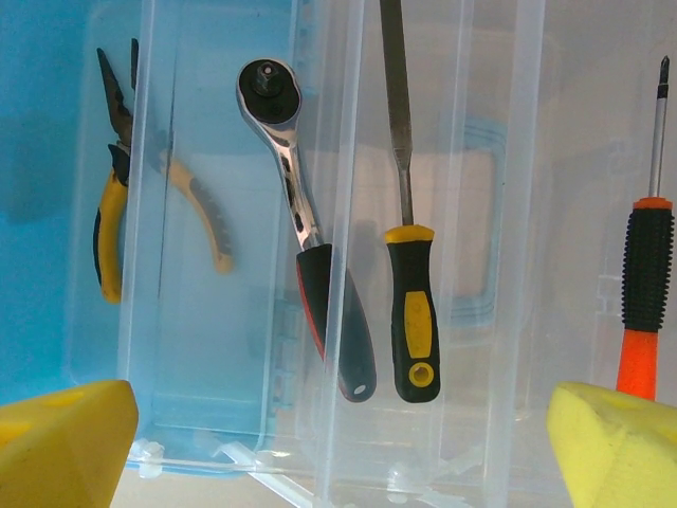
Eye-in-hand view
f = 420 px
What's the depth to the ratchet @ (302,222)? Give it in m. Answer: Roughly 0.178 meters.
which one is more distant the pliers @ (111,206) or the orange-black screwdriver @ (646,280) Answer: The pliers.
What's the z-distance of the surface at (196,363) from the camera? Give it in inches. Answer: Roughly 10.3 inches.
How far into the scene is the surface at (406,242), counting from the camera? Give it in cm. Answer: Roughly 14.2 centimeters.
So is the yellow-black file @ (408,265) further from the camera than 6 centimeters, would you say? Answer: Yes.
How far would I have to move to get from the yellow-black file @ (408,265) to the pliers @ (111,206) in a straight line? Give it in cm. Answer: Roughly 19.7 centimeters.
